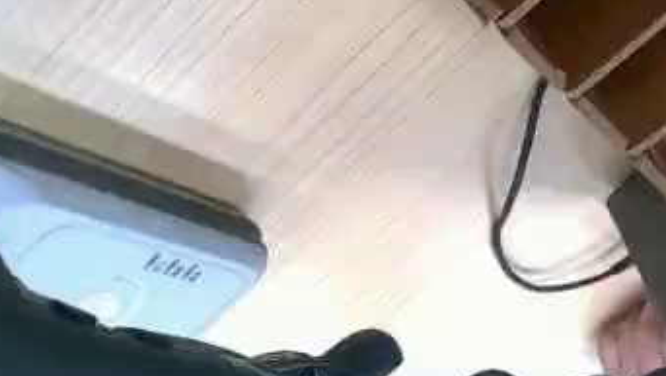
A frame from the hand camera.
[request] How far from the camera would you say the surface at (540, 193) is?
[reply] About 42.5 cm.
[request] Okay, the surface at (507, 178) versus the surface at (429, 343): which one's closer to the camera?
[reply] The surface at (507, 178).
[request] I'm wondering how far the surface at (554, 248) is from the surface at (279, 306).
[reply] About 15.9 cm.
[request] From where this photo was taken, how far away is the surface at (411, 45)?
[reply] About 32.5 cm.
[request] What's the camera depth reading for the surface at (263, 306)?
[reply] About 42.0 cm.
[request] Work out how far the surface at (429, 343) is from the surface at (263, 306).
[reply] About 12.6 cm.
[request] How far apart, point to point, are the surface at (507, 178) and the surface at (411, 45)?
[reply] About 11.0 cm.
